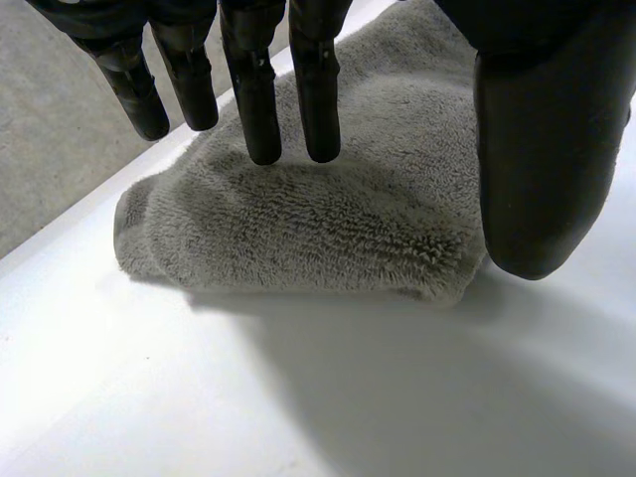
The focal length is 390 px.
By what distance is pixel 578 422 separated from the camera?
0.361 ft

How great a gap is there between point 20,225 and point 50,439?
0.56m

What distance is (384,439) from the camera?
12.5 cm

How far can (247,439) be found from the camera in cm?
14.0

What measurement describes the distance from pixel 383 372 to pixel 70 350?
0.21 meters

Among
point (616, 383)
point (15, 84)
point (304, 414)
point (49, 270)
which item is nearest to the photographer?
point (616, 383)

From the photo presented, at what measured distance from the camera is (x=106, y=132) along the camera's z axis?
0.65 metres

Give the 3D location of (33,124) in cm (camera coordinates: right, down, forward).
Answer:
(-43.6, -17.9, 59.0)

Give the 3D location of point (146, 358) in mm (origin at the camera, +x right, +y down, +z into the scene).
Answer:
(-89, 60, 200)

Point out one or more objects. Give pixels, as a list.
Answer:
- towel (329, 220)

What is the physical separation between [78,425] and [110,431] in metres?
0.03

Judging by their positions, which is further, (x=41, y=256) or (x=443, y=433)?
(x=41, y=256)

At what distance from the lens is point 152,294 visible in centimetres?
24.8

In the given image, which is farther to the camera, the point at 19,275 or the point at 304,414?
the point at 19,275

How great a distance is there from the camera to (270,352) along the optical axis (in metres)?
0.17

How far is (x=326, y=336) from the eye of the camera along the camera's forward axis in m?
0.16

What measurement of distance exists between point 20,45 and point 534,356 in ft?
2.42

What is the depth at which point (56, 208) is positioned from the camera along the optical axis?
0.63 meters
